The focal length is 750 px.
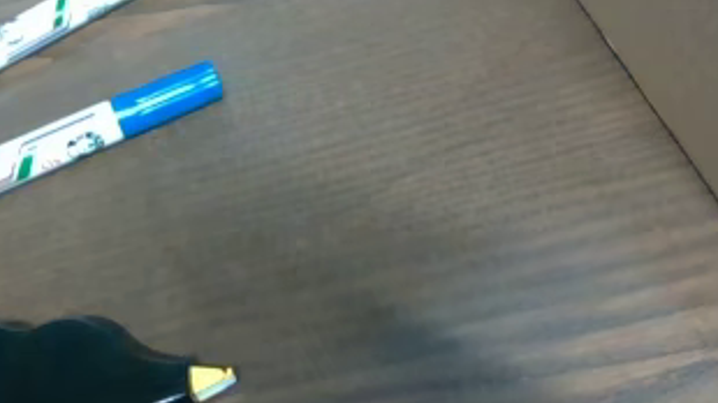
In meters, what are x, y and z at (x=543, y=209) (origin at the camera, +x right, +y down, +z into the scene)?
(0.051, 0.002, 0.228)

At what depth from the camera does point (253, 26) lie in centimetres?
28.3

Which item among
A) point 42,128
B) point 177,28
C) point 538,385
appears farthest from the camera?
point 177,28

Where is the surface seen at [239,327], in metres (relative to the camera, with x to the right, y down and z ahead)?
(-0.035, 0.036, 0.215)

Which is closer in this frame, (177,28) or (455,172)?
(455,172)

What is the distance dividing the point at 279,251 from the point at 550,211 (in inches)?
3.11

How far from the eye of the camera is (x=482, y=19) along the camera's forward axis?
0.896 feet

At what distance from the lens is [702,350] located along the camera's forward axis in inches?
7.94

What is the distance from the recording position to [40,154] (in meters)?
0.245

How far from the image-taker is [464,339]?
0.208 meters

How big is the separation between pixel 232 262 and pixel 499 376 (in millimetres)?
82

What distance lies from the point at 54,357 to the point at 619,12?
196 millimetres

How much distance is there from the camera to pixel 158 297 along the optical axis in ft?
0.729

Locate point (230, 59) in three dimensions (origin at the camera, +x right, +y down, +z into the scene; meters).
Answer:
(-0.048, -0.053, 0.275)

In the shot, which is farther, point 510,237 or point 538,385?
point 510,237

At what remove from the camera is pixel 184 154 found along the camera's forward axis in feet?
0.829

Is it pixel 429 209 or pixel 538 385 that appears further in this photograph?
pixel 429 209

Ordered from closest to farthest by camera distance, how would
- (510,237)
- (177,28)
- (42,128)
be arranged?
(510,237) → (42,128) → (177,28)

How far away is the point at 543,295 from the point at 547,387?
26 millimetres

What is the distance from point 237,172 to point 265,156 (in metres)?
0.011

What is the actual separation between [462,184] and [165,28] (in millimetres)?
134

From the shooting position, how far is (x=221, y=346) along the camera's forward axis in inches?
8.34

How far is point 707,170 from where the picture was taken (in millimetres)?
225
